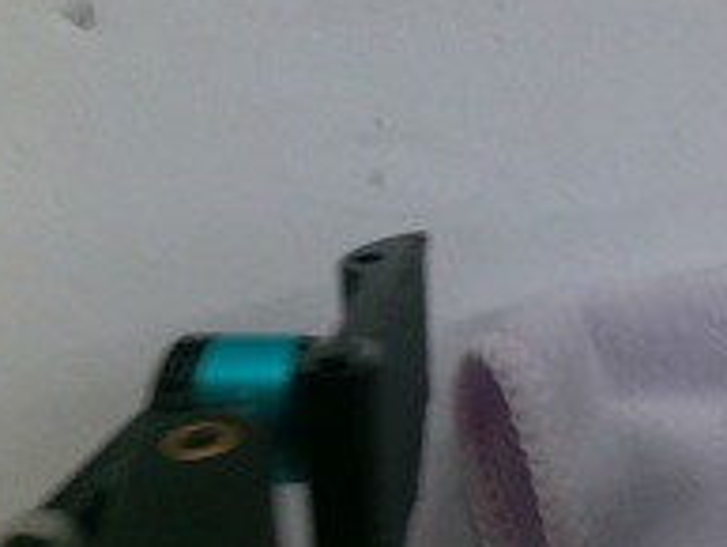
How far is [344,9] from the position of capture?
163 mm

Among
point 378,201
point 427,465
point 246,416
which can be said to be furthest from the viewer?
point 378,201

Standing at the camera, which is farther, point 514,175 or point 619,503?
point 514,175

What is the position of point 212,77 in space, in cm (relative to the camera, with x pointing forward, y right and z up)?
(15.0, -2.6, 3.5)

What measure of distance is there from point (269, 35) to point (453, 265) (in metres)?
0.057

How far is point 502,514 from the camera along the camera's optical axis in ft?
0.328

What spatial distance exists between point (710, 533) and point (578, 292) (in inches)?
1.75

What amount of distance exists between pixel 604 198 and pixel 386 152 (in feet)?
0.137

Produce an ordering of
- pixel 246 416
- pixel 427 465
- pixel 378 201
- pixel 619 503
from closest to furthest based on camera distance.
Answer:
1. pixel 246 416
2. pixel 427 465
3. pixel 619 503
4. pixel 378 201

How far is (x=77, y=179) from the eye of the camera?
13.6cm

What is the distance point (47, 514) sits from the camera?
6.8 cm

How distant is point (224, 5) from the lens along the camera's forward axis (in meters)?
0.159

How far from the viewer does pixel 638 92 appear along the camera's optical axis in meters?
0.165

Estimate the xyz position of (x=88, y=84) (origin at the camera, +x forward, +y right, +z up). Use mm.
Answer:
(145, -45, 31)

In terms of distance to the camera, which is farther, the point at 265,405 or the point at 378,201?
the point at 378,201

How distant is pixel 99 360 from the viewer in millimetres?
122

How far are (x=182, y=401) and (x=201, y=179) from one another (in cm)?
6.7

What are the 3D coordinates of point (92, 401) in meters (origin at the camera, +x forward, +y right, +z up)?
(0.119, -0.036, -0.017)

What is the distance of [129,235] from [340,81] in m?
0.048

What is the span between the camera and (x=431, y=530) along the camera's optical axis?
0.111m

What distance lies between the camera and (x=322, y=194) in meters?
0.141

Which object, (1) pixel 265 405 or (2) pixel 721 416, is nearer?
(1) pixel 265 405
